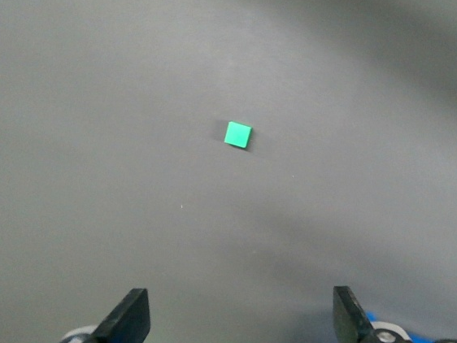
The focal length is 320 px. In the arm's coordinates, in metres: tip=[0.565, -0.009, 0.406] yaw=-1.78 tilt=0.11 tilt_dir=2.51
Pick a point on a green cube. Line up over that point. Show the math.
Green cube: at (238, 132)
Spot straight below the gripper: (266, 180)
Error right in the picture ≈ -0.046 m
Error up in the picture ≈ 0.086 m
Picture right, in the arm's axes = (cos(yaw), sin(yaw)) = (cos(-1.78), sin(-1.78)) = (-0.208, -0.978)
Picture up, in the arm's axes = (-sin(yaw), cos(yaw)) = (0.978, -0.208)
Move = error right × picture right + error up × picture up = -0.046 × (-0.208, -0.978) + 0.086 × (0.978, -0.208) = (0.094, 0.027) m
Goal = tip + move = (0.565, -0.009) + (0.094, 0.027) = (0.659, 0.018) m
Length of the move = √(0.094² + 0.027²) = 0.098 m
Lined up before moving (within 0.02 m)? 0.098 ≥ 0.02, so no
